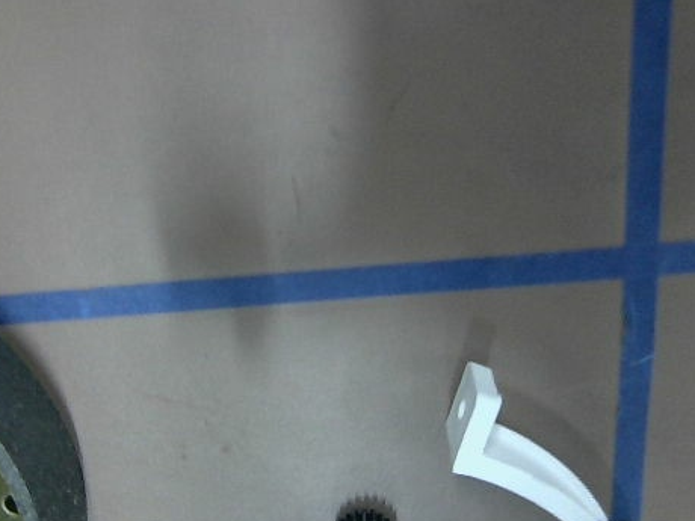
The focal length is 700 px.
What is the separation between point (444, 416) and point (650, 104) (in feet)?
0.36

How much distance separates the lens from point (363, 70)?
198mm

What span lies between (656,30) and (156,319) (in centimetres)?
16.6

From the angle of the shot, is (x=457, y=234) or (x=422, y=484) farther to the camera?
(x=422, y=484)

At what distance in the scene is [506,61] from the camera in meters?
0.20

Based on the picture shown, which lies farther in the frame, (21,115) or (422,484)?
(422,484)

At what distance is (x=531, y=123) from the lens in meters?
0.20

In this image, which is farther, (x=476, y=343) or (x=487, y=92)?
(x=476, y=343)

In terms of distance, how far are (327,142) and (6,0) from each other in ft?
0.32

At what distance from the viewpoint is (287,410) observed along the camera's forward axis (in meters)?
0.23

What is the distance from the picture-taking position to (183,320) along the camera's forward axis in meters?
0.22

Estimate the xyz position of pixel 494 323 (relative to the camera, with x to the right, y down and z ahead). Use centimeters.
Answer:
(4.5, 2.0, 21.8)

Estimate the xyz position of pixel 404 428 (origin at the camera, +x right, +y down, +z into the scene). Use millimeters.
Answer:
(19, 55, 228)

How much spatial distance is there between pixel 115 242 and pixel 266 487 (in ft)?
0.32

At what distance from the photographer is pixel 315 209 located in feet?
0.69

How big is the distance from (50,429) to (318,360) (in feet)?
0.29

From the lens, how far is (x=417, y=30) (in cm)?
19.5

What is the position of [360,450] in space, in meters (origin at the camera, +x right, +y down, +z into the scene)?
(0.004, 0.063, 0.231)

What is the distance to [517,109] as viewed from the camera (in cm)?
20.1

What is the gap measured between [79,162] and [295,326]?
81mm

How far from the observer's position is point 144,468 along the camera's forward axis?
0.23 meters
